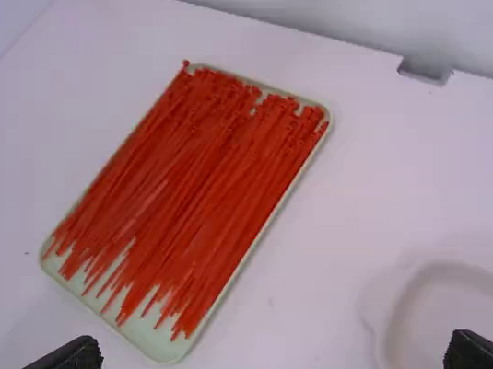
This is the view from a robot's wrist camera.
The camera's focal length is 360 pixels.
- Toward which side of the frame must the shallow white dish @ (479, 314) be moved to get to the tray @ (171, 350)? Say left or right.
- Left
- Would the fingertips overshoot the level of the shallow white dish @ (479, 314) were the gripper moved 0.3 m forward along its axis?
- Yes
